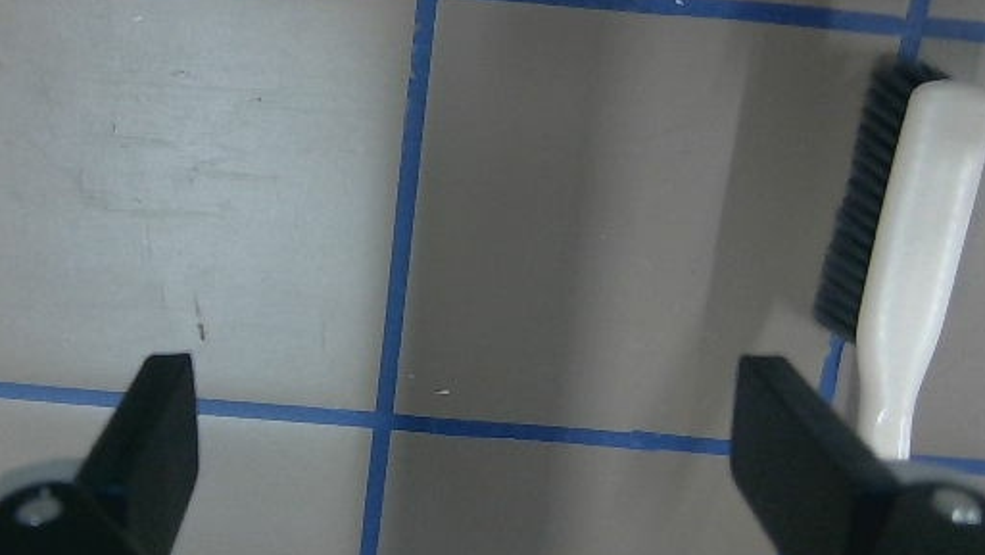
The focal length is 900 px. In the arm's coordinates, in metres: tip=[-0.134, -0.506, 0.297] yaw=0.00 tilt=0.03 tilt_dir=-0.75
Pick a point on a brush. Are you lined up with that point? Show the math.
Brush: pixel (928, 123)
Going straight down, the gripper lands at: (422, 104)
Offset right in the image ≈ 0.220 m
Offset up in the image ≈ -0.003 m
Image right, in the arm's axes = (cos(yaw), sin(yaw)) = (cos(0.00), sin(0.00)) = (1.000, 0.000)
Image up, in the arm's axes = (-sin(yaw), cos(yaw)) = (0.000, 1.000)
Move = offset right · image right + offset up · image up = 0.220 · (1.000, 0.000) + (-0.003) · (0.000, 1.000) = (0.220, -0.003) m
New position = tip + move = (-0.134, -0.506) + (0.220, -0.003) = (0.086, -0.509) m
Distance to move = √(0.220² + (-0.003)²) = 0.220 m
Lined up (within 0.02 m)? 0.220 ≥ 0.02, so no
